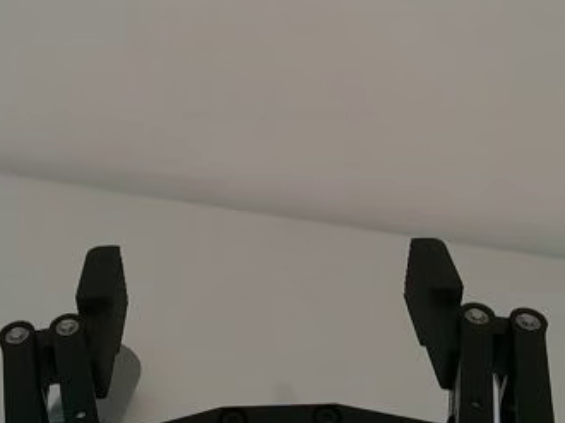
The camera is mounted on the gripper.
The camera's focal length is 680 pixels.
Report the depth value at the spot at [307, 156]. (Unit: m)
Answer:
Roughly 0.422 meters.
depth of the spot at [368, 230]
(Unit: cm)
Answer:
Roughly 43.6 centimeters from the viewpoint.
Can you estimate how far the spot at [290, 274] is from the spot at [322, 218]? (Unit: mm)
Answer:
roughly 66 millimeters
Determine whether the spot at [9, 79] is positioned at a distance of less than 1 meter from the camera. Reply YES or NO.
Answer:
YES
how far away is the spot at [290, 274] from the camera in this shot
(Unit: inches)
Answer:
15.3 inches.
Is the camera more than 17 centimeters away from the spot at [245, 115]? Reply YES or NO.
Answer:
YES
